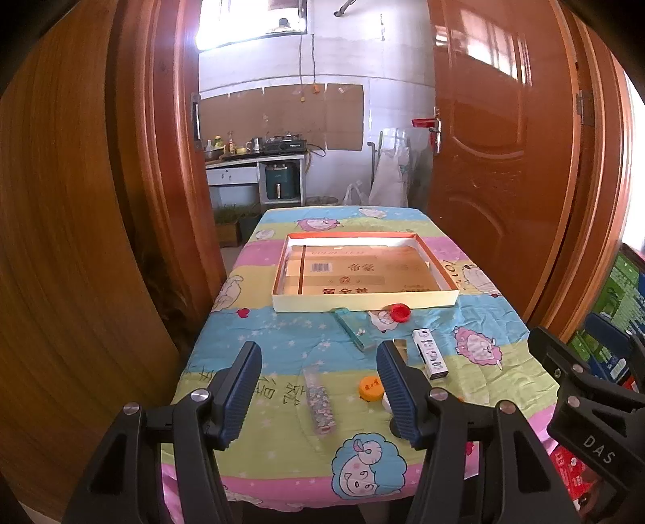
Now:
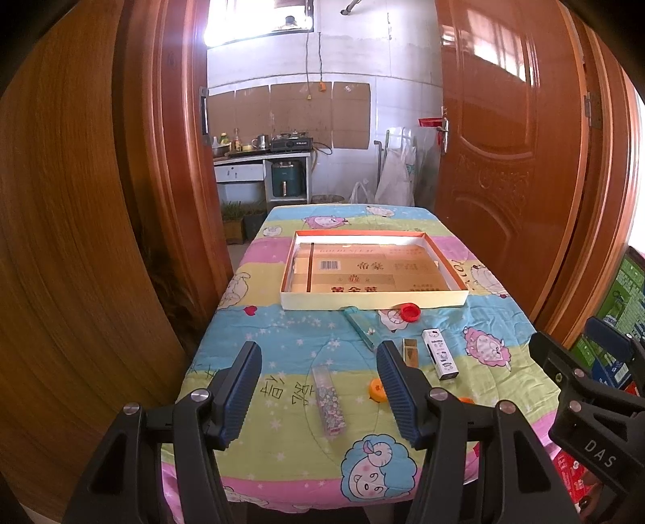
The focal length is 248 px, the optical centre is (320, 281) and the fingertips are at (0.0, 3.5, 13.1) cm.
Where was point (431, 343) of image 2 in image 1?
[421, 343]
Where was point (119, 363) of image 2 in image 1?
[114, 365]
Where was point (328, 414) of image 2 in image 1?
[318, 413]
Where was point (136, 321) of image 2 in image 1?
[130, 323]
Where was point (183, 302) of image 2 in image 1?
[177, 305]
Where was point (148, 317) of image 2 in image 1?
[143, 319]
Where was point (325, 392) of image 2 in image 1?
[315, 391]
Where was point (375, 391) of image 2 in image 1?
[364, 391]
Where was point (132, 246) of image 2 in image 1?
[125, 250]
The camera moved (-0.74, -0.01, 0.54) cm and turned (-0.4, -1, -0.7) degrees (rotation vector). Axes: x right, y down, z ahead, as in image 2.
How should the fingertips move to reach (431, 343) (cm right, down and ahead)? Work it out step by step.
In image 1: (421, 343)
Lens distortion: small
With the camera's turn undone = (421, 343) rotated by (0.4, 1, 0.7) degrees = (425, 343)
Shift in x = 425 - 431 = -6 px, too small to triangulate
Depth ≈ 29.2 cm
Right of the camera ≈ 14.5 cm
Down from the camera ≈ 8.1 cm
From the fingertips = (right, down, depth) - fingertips = (14.5, 8.1, 29.2) - (0.0, 3.5, 13.1) = (14.5, 4.6, 16.1) cm
Between the fingers? no
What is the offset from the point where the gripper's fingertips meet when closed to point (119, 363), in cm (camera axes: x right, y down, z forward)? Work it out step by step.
In image 1: (114, 365)
Lens distortion: too large to triangulate
Depth ≈ 18.2 cm
Right of the camera ≈ -20.8 cm
Down from the camera ≈ 8.5 cm
From the fingertips = (right, down, depth) - fingertips = (-20.8, 8.5, 18.2) - (0.0, 3.5, 13.1) = (-20.8, 5.0, 5.1) cm
Between the fingers? no
